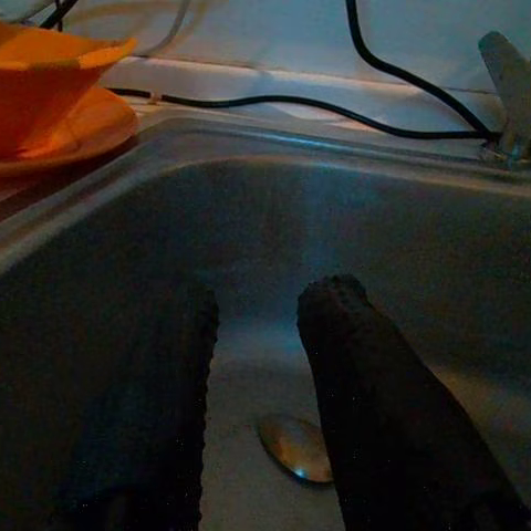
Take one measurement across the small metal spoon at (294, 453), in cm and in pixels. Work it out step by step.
Physical size ≈ 4.5 cm
Endpoints: (285, 414), (301, 479)
Size in the image = √((301 − 285)² + (479 − 414)²) = 67 px
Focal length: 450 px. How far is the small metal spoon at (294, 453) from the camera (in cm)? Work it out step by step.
Depth = focal length × physical size / size in the image = 450 × 4.5 / 67 = 30.2 cm
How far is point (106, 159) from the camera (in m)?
0.272
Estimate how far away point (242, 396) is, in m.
0.332
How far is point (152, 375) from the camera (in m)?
0.067
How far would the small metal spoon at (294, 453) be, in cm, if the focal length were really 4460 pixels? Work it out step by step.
Depth = focal length × physical size / size in the image = 4460 × 4.5 / 67 = 299.6 cm
